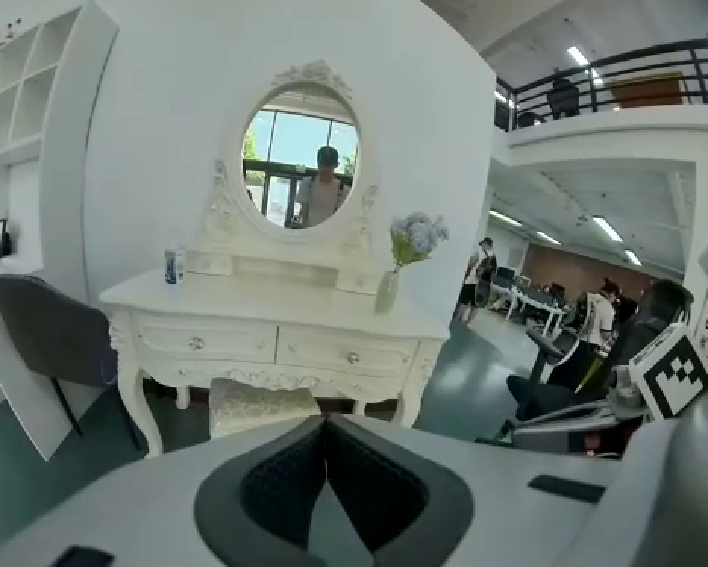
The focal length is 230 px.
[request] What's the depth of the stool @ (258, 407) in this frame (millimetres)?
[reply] 595
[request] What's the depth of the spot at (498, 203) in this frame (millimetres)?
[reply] 4697
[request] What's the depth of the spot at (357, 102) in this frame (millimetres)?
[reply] 784
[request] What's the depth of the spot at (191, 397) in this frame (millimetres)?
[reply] 912
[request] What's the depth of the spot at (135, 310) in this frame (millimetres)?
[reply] 404
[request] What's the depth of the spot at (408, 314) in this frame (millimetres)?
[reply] 744
